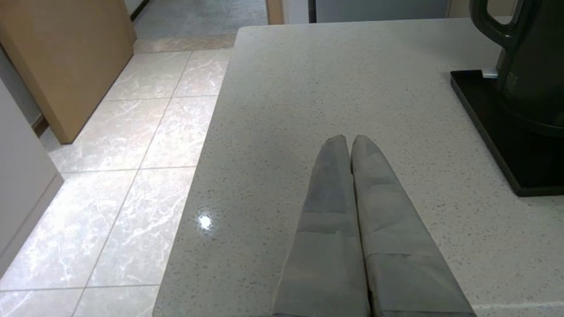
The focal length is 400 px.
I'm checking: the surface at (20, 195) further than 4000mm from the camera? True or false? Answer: False.
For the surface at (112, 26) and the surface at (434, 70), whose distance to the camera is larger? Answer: The surface at (112, 26).
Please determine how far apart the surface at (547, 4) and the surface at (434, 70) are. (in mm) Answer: 214mm.
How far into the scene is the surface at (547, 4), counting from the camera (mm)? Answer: 403mm.
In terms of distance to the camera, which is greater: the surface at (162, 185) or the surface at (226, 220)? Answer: The surface at (162, 185).
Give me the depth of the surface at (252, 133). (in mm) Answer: 540mm.
